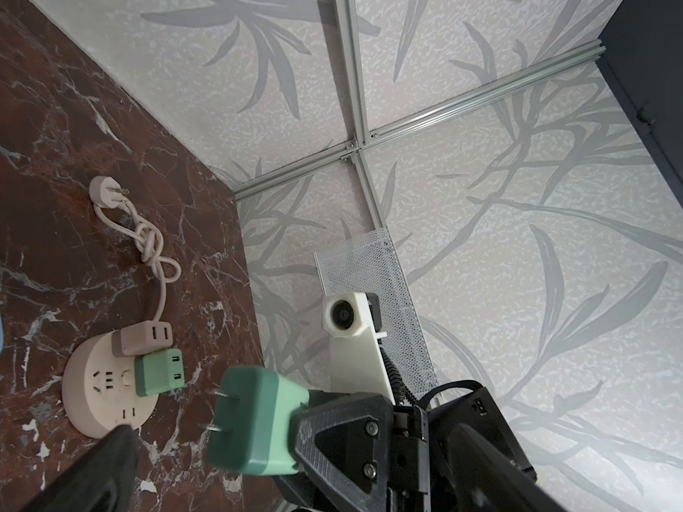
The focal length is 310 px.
Input: Splitting the image down the middle and listing items per half, on which half's list, right or left, does the green adapter appear?
A: left
B: right
Output: A
Input: From the camera's view, which side of the gripper, right or left, is opposite the side the green adapter is on?
A: right
B: left
Output: A
Input: In a depth map coloured red for near and blue for far, would the plug be redder than the green adapter?
A: yes
B: no
Output: A
Input: The plug is not as close as the round beige socket to which side edge of the photo, right or left?
A: left
B: right
Output: A
Input: Would packing the round beige socket away shrink the tally of items right of the gripper in the camera's view?
A: yes
B: no
Output: B
